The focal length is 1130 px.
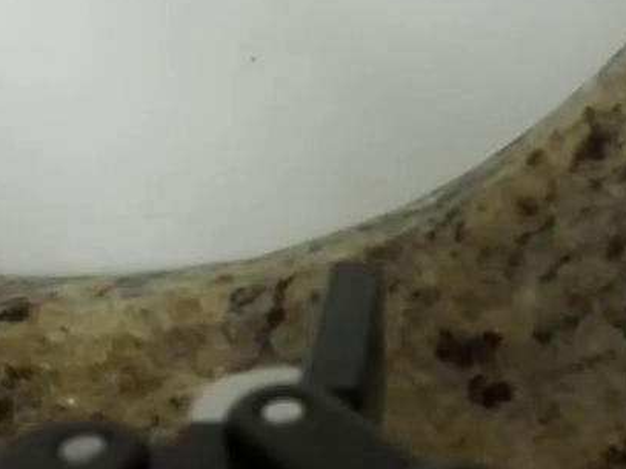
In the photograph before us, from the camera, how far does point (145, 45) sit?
22.1 centimetres

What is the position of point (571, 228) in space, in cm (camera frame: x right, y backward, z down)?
(5.0, -21.5, -0.1)

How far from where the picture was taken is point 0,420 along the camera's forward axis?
248 millimetres

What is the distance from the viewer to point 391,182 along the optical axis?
0.22 metres

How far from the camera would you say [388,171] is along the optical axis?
0.22 meters

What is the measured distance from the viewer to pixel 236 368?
0.24 m

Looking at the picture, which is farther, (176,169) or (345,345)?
(176,169)

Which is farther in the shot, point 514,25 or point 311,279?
point 311,279

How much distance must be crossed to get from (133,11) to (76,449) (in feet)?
0.41

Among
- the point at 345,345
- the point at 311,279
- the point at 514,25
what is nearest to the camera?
the point at 345,345

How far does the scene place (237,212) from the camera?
231mm

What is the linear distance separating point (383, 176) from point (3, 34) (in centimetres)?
7.7

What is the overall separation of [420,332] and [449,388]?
0.01 m

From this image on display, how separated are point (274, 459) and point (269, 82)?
12.1 cm

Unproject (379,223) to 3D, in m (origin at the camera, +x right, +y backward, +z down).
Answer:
(0.013, -0.225, -0.002)

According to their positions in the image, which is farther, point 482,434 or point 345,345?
point 482,434

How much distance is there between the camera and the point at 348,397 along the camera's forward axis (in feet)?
0.42

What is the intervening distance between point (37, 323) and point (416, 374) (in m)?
0.08

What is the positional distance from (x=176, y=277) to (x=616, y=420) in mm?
95

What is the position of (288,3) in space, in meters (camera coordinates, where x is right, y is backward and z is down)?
(-0.004, -0.213, -0.043)

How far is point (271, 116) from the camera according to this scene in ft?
0.73

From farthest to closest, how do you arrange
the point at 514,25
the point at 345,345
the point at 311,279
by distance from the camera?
the point at 311,279 → the point at 514,25 → the point at 345,345

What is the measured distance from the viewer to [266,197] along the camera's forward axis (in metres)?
0.23
